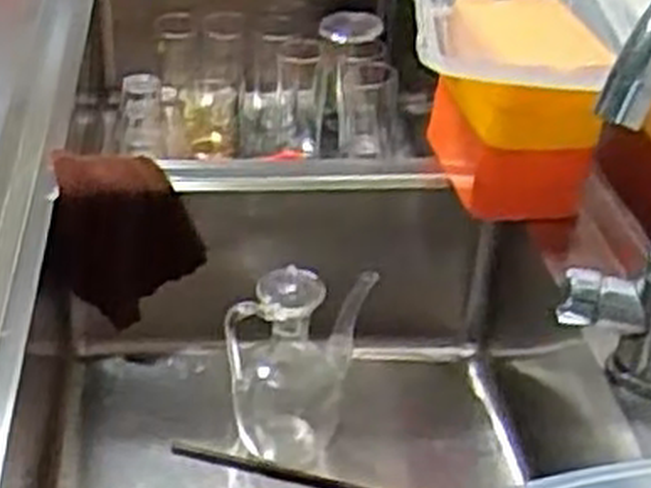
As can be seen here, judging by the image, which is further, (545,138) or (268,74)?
(268,74)

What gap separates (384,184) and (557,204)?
0.14 meters

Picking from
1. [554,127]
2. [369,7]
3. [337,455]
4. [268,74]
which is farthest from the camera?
[268,74]

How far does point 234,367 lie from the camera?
84.5 cm

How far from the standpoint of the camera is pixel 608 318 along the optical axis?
715 millimetres

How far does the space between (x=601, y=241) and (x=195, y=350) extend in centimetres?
37.0

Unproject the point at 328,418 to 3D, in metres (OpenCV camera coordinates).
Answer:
(0.000, 0.147, 0.894)

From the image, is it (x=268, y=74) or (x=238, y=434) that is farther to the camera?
(x=268, y=74)

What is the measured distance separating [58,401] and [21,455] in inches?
2.77

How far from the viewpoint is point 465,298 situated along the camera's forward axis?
3.191 feet

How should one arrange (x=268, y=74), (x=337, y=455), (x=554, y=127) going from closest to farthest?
(x=554, y=127) < (x=337, y=455) < (x=268, y=74)

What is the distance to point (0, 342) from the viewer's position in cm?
73.2

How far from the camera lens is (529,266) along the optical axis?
2.992 feet

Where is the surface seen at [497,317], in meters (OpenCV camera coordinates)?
(0.150, 0.065, 0.975)

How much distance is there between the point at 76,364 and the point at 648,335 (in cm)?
51.3

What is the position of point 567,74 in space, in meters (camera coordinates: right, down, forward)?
(0.171, -0.123, 0.781)

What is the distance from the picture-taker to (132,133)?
45.05 inches

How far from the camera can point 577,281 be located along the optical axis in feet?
2.34

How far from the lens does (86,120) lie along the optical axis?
4.518ft

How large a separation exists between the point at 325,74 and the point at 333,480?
58.1 cm

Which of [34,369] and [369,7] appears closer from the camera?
[34,369]

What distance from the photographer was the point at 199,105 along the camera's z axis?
133.9 centimetres

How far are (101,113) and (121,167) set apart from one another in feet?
1.57
